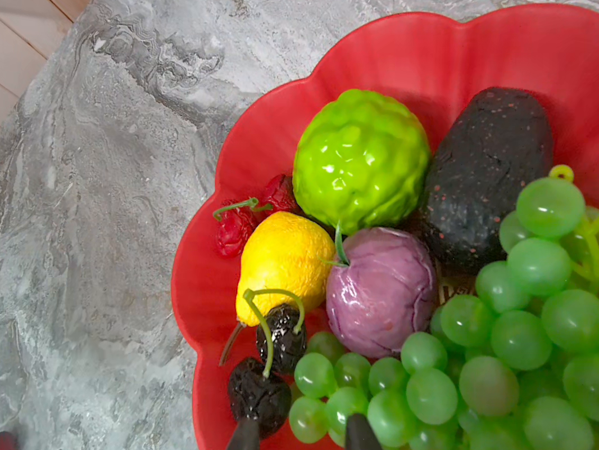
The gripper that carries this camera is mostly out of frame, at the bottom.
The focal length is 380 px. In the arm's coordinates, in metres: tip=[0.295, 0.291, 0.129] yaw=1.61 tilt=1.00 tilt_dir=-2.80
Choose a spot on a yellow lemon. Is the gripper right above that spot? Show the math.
Yellow lemon: at (287, 257)
Where the gripper would land: (390, 429)
Error right in the image ≈ -0.032 m
Error up in the image ≈ 0.071 m
Image right, in the arm's axes = (cos(yaw), sin(yaw)) = (cos(1.61), sin(1.61)) = (-0.039, 0.999)
Image up, in the arm's axes = (-sin(yaw), cos(yaw)) = (-0.999, -0.039)
Move = error right * image right + error up * image up = -0.032 * (-0.039, 0.999) + 0.071 * (-0.999, -0.039) = (-0.070, -0.035) m
Goal = tip + move = (0.295, 0.291) + (-0.070, -0.035) = (0.225, 0.256) m
Length of the move = sqrt((-0.070)^2 + (-0.035)^2) = 0.078 m
Lined up (within 0.02 m)? 0.078 >= 0.02, so no
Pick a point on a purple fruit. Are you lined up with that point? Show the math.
Purple fruit: at (381, 292)
Where the gripper would land: (390, 429)
Error right in the image ≈ 0.013 m, ignoring height (the point only appears left of the landing spot because of the viewpoint)
Error up in the image ≈ 0.049 m
Image right, in the arm's axes = (cos(yaw), sin(yaw)) = (cos(1.61), sin(1.61)) = (-0.039, 0.999)
Image up, in the arm's axes = (-sin(yaw), cos(yaw)) = (-0.999, -0.039)
Move = error right * image right + error up * image up = 0.013 * (-0.039, 0.999) + 0.049 * (-0.999, -0.039) = (-0.049, 0.011) m
Goal = tip + move = (0.295, 0.291) + (-0.049, 0.011) = (0.246, 0.302) m
Length of the move = sqrt((-0.049)^2 + 0.011^2) = 0.050 m
Lined up (within 0.02 m)? 0.050 >= 0.02, so no
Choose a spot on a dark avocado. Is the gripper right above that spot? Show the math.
Dark avocado: at (493, 154)
Where the gripper would land: (390, 429)
Error right in the image ≈ 0.067 m
Error up in the image ≈ 0.097 m
Image right, in the arm's axes = (cos(yaw), sin(yaw)) = (cos(1.61), sin(1.61)) = (-0.039, 0.999)
Image up, in the arm's axes = (-sin(yaw), cos(yaw)) = (-0.999, -0.039)
Move = error right * image right + error up * image up = 0.067 * (-0.039, 0.999) + 0.097 * (-0.999, -0.039) = (-0.100, 0.063) m
Goal = tip + move = (0.295, 0.291) + (-0.100, 0.063) = (0.195, 0.354) m
Length of the move = sqrt((-0.100)^2 + 0.063^2) = 0.118 m
Lined up (within 0.02 m)? 0.118 >= 0.02, so no
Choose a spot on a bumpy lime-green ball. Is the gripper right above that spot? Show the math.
Bumpy lime-green ball: at (362, 159)
Where the gripper would land: (390, 429)
Error right in the image ≈ 0.014 m, ignoring height (the point only appears left of the landing spot because of the viewpoint)
Error up in the image ≈ 0.101 m
Image right, in the arm's axes = (cos(yaw), sin(yaw)) = (cos(1.61), sin(1.61)) = (-0.039, 0.999)
Image up, in the arm's axes = (-sin(yaw), cos(yaw)) = (-0.999, -0.039)
Move = error right * image right + error up * image up = 0.014 * (-0.039, 0.999) + 0.101 * (-0.999, -0.039) = (-0.101, 0.010) m
Goal = tip + move = (0.295, 0.291) + (-0.101, 0.010) = (0.194, 0.301) m
Length of the move = sqrt((-0.101)^2 + 0.010^2) = 0.101 m
Lined up (within 0.02 m)? 0.101 >= 0.02, so no
